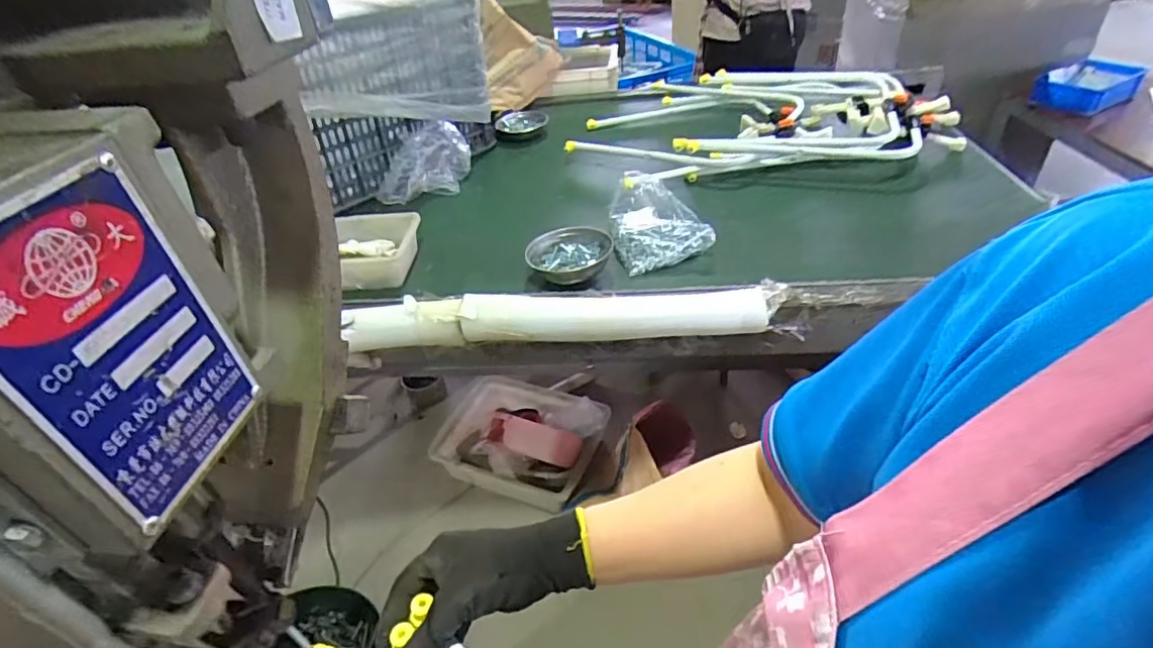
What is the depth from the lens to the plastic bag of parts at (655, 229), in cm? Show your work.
Edge pixels: (610, 231), (715, 231)
Physical size across the view: about 20.2 cm
Apparent size = 715 - 610 = 105 px
Focal length: about 570 px
Depth = focal length * physical size / apparent size = 570 * 20.2 / 105 = 109.7 cm
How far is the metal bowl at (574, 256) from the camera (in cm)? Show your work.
Edge pixels: (524, 258), (613, 245)
Physical size across the view: about 15.9 cm
Apparent size = sqrt((613 - 524)^2 + (258 - 245)^2) = 90 px
Depth = focal length * physical size / apparent size = 570 * 15.9 / 90 = 100.7 cm
